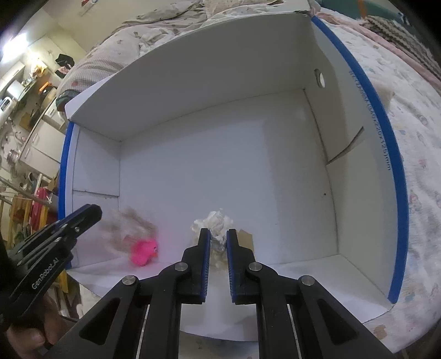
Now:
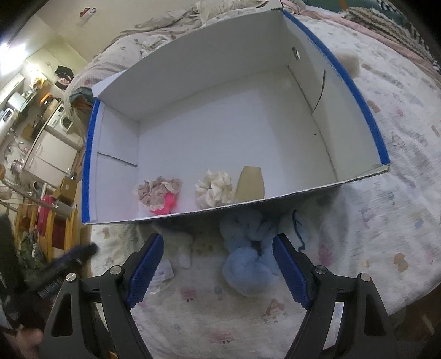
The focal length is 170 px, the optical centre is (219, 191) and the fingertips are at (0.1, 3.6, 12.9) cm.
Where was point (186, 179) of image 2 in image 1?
[163, 226]
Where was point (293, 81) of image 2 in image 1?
[309, 112]
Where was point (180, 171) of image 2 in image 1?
[161, 214]
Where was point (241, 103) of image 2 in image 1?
[240, 136]
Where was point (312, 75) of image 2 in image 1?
[337, 115]
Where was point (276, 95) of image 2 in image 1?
[285, 130]
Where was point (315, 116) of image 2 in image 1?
[330, 170]
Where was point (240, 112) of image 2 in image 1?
[238, 149]
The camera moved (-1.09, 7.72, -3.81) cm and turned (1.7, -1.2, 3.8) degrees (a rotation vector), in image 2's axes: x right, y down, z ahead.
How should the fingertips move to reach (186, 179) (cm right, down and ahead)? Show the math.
In image 1: (163, 226)
Lens distortion: small
With the camera's turn undone = (163, 226) rotated by (-1.7, 1.2, -3.8) degrees = (169, 235)
Disparity in y = 235 - 179 = 56 px
Pixels from centre = 235 - 191 = 44 px
Depth = (focal length · move down - pixels from centre · move ahead) / disparity = (170 · 7.72 - 44 · (-3.81)) / 56 = (1312.4 - (-167.64)) / 56 = 1480.04 / 56 = 26.4 cm
Right of the camera ≈ -5.3 cm
Down from the camera ≈ -1.8 cm
From the fingertips = (right, down, depth) - fingertips = (-5.3, -1.8, 26.4) - (0.1, 3.6, 12.9) = (-5.4, -5.4, 13.5) cm
Between the fingers? no
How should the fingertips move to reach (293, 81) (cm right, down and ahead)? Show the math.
In image 1: (309, 112)
Lens distortion: too large to triangulate
Estimated depth ≈ 21.5 cm
Right of the camera ≈ 12.1 cm
Down from the camera ≈ -17.8 cm
From the fingertips = (right, down, depth) - fingertips = (12.1, -17.8, 21.5) - (0.1, 3.6, 12.9) = (12.0, -21.4, 8.6) cm
Between the fingers? no
